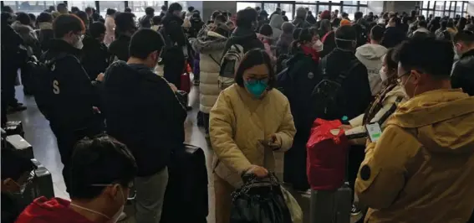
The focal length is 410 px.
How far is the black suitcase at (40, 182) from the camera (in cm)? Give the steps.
Edge pixels: (32, 158), (32, 200)
Actual size ≈ 20.9 cm
Size in pixels = 200 - 158 = 42 px
Depth = focal length * actual size / size in pixels = 410 * 20.9 / 42 = 204.0 cm
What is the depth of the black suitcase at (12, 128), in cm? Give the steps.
Edge pixels: (3, 128), (23, 128)
Actual size ≈ 11.8 cm
Size in pixels = 23 - 3 = 20 px
Depth = focal length * actual size / size in pixels = 410 * 11.8 / 20 = 241.9 cm
